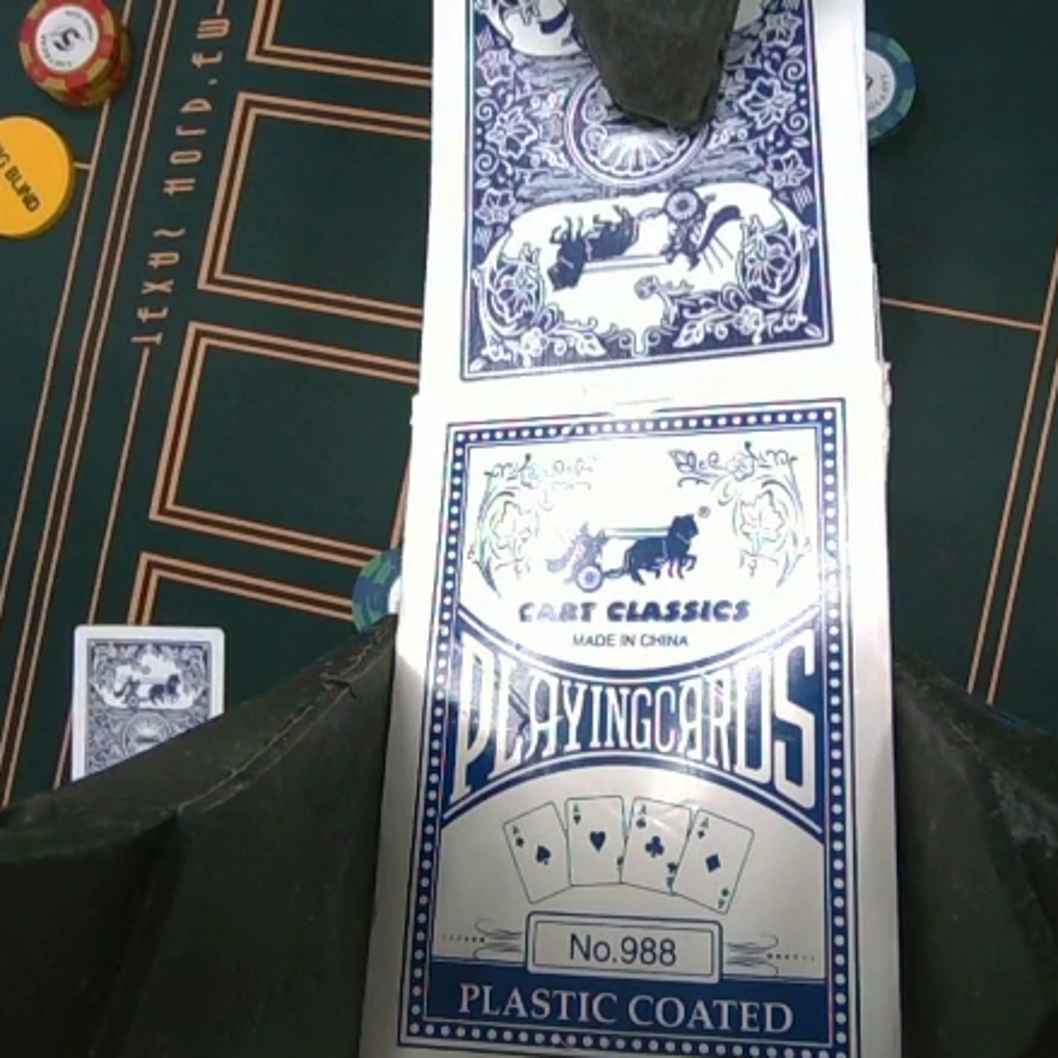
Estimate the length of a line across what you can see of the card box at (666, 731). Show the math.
Physical size ~ 5.5 cm
Edges: (393, 733), (890, 730)
Apparent size = sqrt((890 - 393)**2 + (733 - 730)**2) = 497 px
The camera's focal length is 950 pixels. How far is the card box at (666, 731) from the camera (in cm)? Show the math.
Distance from the camera = focal length * physical size / apparent size = 950 * 5.5 / 497 = 10.5 cm
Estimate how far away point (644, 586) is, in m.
0.118
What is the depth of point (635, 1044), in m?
0.106
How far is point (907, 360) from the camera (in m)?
0.332
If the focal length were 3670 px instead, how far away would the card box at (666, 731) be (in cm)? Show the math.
Distance from the camera = focal length * physical size / apparent size = 3670 * 5.5 / 497 = 40.6 cm
